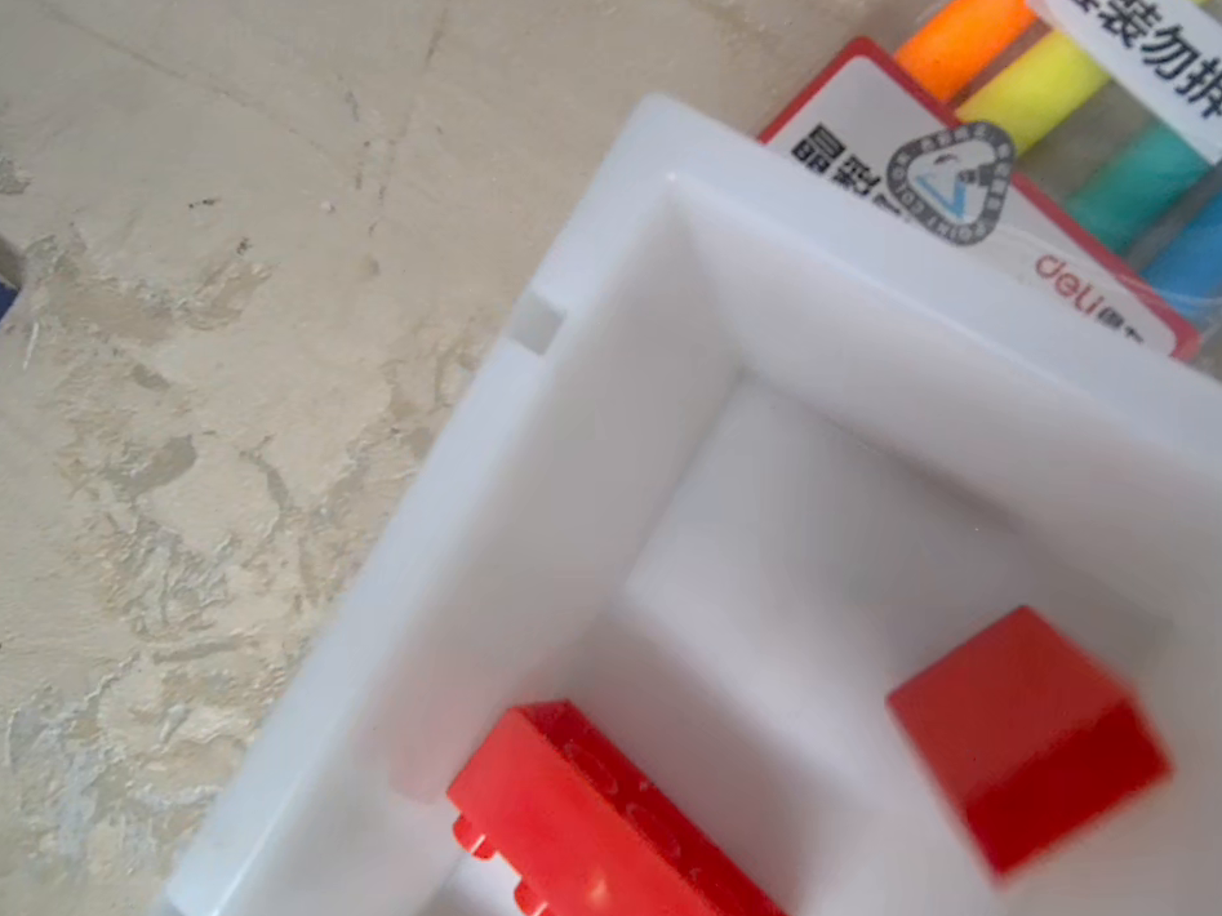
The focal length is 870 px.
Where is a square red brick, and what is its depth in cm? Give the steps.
Position in the image: (1058, 724)
Edges: (970, 638), (1087, 822)
Size in pixels = √((1087 − 970)² + (822 − 638)²) = 218 px
True size ≈ 3.7 cm
Depth = focal length × true size / size in pixels = 870 × 3.7 / 218 = 14.8 cm
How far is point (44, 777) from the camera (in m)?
0.210
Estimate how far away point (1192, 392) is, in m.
0.102
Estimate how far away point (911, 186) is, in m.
0.177
